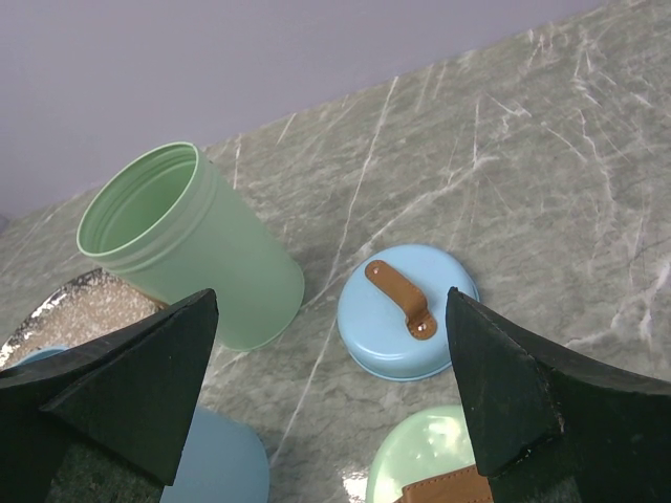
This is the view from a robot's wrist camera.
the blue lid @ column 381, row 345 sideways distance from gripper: 0.03 metres right
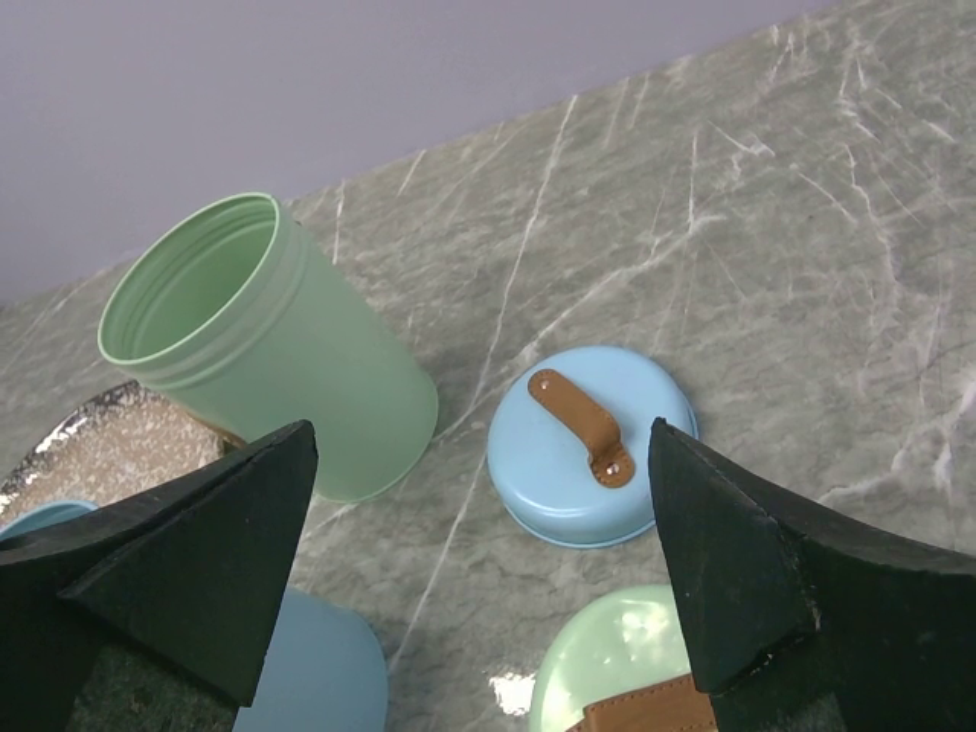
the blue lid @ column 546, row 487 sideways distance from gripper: 0.03 metres right
